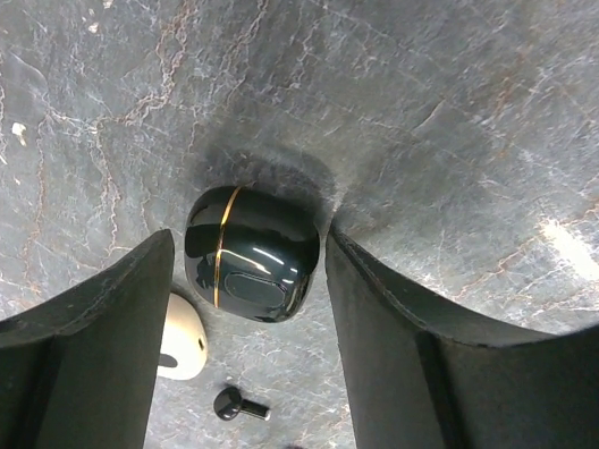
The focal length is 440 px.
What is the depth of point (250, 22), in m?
0.112
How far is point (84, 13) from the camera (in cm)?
12.6
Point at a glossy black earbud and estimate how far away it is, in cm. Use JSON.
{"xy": [228, 403], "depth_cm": 24.3}
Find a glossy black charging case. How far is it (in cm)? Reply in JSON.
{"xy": [251, 244], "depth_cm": 13.2}
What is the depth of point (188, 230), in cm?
14.2
